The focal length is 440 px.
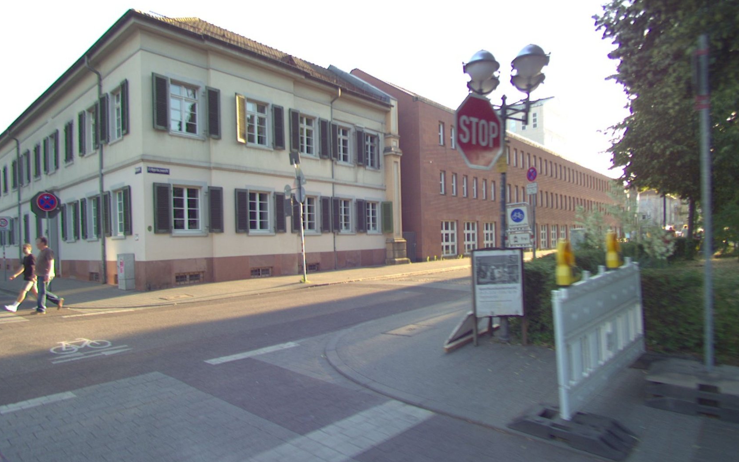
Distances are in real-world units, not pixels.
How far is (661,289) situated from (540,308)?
1.45 meters

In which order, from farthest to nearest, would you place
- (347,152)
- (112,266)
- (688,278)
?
(347,152)
(112,266)
(688,278)

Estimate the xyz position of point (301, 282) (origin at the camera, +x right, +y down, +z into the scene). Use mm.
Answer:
(-2419, 1764, 15434)

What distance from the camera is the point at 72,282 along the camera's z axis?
56.2 feet

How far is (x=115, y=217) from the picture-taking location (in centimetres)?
1546

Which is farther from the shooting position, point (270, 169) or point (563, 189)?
point (563, 189)

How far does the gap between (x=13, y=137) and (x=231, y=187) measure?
19.4 m

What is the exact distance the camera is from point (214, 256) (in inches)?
610

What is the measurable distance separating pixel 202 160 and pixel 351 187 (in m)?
8.19

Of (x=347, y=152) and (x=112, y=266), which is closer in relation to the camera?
(x=112, y=266)

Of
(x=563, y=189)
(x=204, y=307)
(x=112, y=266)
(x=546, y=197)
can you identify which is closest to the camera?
(x=204, y=307)

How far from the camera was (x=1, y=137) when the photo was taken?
85.4ft

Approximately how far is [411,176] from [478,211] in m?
7.69

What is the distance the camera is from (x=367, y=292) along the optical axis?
12.0 m

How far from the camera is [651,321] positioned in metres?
4.98

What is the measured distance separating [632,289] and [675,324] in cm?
53

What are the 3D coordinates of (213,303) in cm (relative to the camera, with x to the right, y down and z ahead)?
(-390, 176, 1074)

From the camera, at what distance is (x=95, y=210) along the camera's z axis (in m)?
17.4

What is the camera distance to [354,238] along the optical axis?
21851mm

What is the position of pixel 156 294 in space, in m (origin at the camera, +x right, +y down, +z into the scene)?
(-6.44, 1.87, 12.89)

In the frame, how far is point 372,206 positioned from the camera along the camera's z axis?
2374 centimetres

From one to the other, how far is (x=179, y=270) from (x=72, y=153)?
875cm

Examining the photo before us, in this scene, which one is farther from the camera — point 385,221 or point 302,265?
point 385,221
